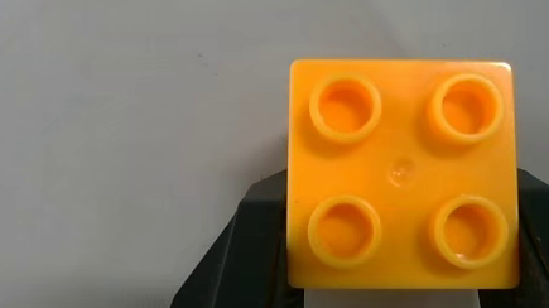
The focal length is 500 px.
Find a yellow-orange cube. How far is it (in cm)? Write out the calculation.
Pixel: (403, 196)
Edge pixels: (288, 173), (515, 175)
Span in pixels = √((515 - 288)² + (175 - 173)²) = 227 px
Real span ≈ 3.3 cm
Distance from the camera = focal length · real span / span in pixels = 500 · 3.3 / 227 = 7.3 cm
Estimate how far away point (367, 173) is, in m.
0.07
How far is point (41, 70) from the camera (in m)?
0.10
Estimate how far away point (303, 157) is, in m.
0.07
